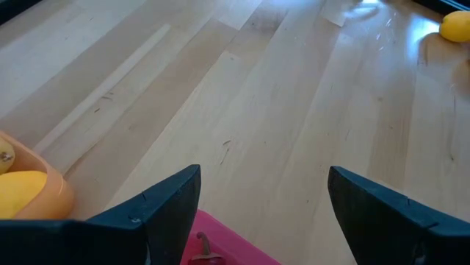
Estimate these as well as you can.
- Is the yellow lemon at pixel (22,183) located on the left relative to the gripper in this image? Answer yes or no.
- Yes.
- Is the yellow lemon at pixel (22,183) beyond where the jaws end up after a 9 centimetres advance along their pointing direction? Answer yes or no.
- No.
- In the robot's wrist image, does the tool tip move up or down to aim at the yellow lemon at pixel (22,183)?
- Down.
